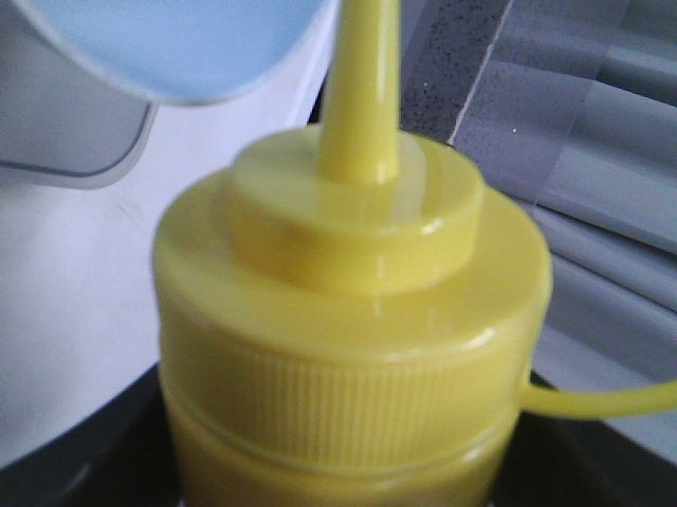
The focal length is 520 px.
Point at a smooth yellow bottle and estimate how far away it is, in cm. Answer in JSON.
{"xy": [353, 290], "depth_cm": 6.2}
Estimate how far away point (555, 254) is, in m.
0.859
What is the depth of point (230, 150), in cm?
29.2
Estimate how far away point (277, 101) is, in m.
0.313
